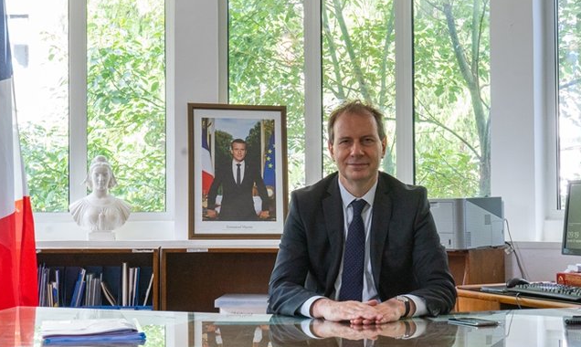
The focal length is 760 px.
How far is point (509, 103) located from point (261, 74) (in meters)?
1.52

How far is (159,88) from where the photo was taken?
15.6ft

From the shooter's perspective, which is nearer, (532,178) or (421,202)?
(421,202)

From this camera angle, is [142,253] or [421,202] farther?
[142,253]

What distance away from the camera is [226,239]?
4299 millimetres

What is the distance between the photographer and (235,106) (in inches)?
174

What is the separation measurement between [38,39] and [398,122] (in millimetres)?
2242

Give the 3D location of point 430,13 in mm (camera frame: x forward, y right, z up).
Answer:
(4575, 839, 958)

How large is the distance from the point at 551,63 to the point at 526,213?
85 cm

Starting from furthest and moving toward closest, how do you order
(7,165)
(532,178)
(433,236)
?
1. (532,178)
2. (7,165)
3. (433,236)

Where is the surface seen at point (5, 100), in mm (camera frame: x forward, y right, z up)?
(3397, -1273, 325)

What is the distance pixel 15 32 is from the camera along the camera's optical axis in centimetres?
460

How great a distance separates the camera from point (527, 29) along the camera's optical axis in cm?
412

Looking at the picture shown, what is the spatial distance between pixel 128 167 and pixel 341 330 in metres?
3.16

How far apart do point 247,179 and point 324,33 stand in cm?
109

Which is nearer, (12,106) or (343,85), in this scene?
(12,106)

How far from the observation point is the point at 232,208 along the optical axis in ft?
14.3

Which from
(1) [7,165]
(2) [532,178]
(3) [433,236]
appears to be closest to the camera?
(3) [433,236]

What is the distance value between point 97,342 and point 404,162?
10.7 ft

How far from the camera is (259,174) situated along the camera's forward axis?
14.5 feet

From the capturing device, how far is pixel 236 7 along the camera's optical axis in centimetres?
481

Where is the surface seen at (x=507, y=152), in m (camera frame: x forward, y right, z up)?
(4.14, 1.18, 0.11)

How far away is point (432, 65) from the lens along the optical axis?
455 centimetres
